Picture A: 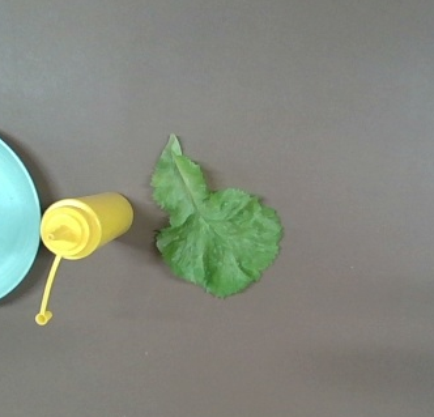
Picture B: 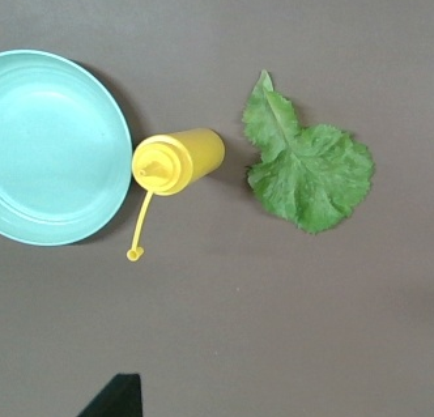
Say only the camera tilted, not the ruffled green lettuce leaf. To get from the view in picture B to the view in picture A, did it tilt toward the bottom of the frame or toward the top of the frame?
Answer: toward the top of the frame
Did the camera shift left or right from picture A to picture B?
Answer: left
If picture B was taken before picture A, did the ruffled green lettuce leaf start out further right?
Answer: yes
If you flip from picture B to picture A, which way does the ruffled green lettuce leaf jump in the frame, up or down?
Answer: down
